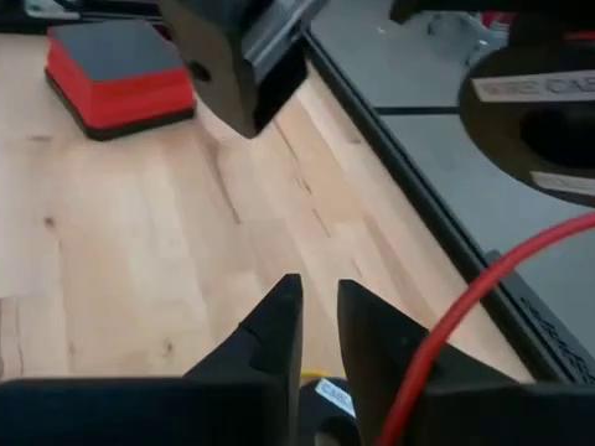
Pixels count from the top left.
1. Would you say the surface at column 215, row 316 is behind the surface at column 408, row 217, depth-wise, from the camera's view?
No
2. What's the spatial distance between the surface at column 460, row 335 and the surface at column 383, row 411 in centimeters? A rough figure will do.
~28 cm
3. Q: distance between the surface at column 215, row 316 and the surface at column 408, row 217 in centimeters? A rough figure will do.
~22 cm
4. The surface at column 9, row 102 is how far from the surface at column 58, row 102 in centimeters? A rough figure will do.
~4 cm
